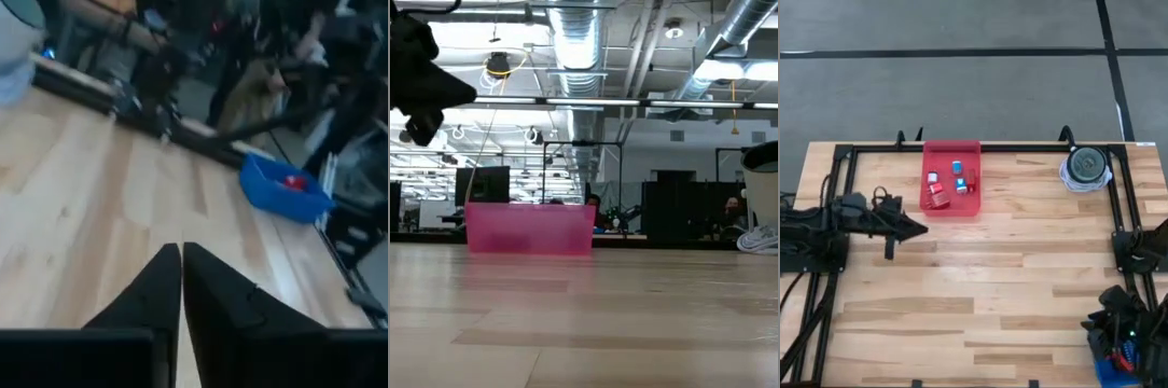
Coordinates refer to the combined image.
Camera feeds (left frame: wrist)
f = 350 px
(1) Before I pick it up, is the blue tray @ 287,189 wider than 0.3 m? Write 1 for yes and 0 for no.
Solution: 0
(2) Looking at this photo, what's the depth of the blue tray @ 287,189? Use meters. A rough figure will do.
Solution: 0.58 m.
